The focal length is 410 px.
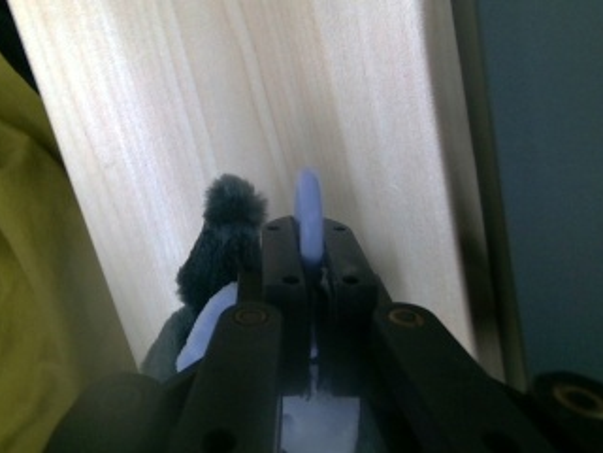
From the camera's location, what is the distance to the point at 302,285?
0.263ft

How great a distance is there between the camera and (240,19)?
0.132m

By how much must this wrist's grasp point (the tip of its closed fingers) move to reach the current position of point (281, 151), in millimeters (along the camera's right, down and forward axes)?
(-6, -34, 30)

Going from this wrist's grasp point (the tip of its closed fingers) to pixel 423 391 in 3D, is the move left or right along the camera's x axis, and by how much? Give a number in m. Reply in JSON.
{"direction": "right", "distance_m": 0.017}

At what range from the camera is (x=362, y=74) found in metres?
0.132

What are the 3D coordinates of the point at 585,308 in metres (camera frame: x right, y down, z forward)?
(0.093, 0.027, 0.142)

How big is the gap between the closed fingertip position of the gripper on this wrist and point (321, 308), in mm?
25

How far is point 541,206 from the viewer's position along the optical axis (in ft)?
0.444

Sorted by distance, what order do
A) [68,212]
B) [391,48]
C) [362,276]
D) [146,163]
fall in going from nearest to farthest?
[362,276]
[391,48]
[146,163]
[68,212]

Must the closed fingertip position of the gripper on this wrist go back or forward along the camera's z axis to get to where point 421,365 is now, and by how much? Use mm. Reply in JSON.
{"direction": "back", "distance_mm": 51}

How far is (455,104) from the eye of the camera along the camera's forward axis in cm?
13.1

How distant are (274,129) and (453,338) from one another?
0.095 m

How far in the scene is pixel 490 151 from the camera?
5.18 inches

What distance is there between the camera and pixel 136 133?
14.7 centimetres

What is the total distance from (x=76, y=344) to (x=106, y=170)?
4.86 inches

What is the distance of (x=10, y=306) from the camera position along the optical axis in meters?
0.215

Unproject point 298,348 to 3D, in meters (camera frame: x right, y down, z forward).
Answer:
(-0.001, 0.024, 0.080)

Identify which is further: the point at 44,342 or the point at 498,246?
the point at 44,342

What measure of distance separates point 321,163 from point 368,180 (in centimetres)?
1.7

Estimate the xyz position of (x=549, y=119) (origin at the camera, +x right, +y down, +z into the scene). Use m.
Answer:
(0.074, -0.032, 0.129)

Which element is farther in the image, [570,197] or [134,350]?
[134,350]

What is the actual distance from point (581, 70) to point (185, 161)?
4.99 inches

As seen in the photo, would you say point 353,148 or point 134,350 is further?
point 134,350

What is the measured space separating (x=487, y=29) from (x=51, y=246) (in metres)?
0.216

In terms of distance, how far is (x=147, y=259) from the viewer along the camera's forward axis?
6.35 inches

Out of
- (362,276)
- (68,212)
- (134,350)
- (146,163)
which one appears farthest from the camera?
(68,212)

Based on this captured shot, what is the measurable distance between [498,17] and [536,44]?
13 mm
